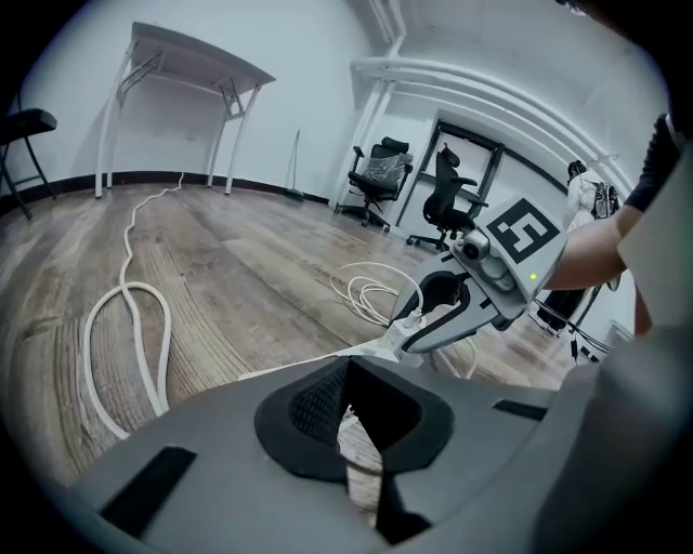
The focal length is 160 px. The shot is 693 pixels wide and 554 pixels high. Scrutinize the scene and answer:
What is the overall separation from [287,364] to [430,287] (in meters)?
0.190

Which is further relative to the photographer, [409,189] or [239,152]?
[409,189]

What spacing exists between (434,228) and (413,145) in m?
1.182

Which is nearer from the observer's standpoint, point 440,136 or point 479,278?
point 479,278

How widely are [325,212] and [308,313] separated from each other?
1.431 meters

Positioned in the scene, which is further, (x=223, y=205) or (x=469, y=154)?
(x=469, y=154)

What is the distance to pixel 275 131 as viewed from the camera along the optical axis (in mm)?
1216

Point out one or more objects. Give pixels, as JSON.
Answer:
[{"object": "folding table", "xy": [184, 66]}]

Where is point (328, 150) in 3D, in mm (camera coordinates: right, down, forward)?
(-273, -1753, 1941)

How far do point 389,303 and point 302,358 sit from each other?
9.48 inches

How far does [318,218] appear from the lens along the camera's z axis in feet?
3.498

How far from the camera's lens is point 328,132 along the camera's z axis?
174.9cm

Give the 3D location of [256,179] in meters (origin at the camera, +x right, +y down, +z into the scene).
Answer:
(-0.925, -0.979, 1.371)

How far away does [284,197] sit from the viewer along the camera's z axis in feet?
5.158

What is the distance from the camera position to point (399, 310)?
0.186 metres

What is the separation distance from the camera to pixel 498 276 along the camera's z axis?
128 millimetres

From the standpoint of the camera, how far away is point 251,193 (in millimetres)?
1193

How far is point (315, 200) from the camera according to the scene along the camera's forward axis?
227.9 cm
